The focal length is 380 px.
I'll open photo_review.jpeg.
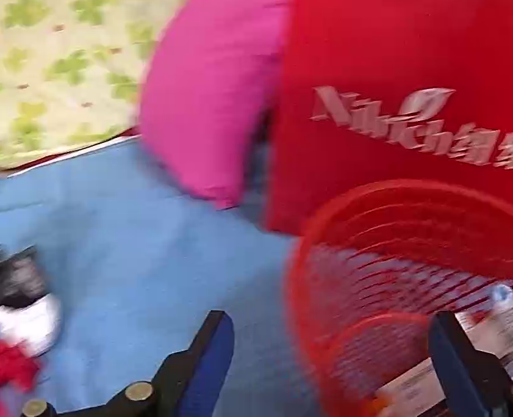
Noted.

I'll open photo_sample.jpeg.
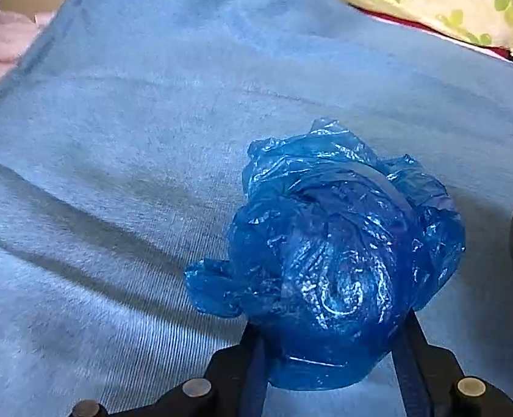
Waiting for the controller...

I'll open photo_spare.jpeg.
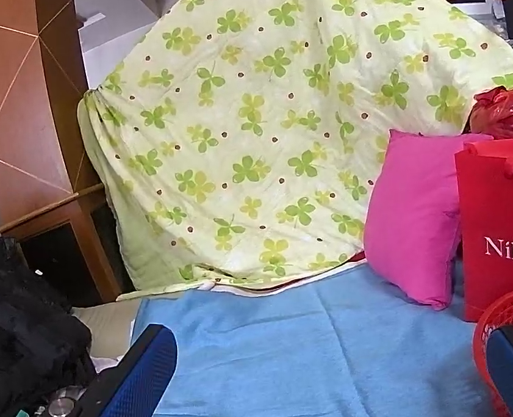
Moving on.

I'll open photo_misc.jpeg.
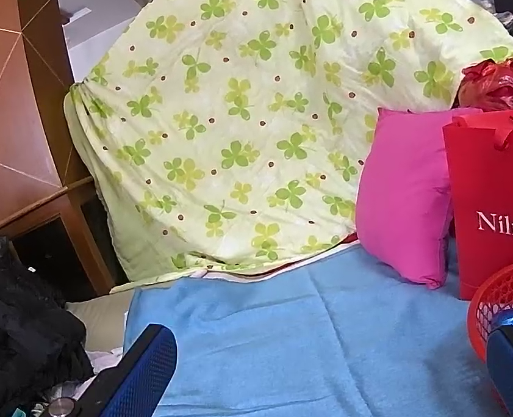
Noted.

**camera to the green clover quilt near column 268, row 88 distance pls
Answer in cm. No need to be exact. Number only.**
122

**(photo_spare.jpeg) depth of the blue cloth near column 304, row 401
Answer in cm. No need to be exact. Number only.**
56

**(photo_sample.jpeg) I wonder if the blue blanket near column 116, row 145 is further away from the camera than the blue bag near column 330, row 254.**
Yes

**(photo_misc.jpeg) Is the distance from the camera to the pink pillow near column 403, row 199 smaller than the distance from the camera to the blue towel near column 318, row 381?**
No

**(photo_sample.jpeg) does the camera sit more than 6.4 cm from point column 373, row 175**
Yes

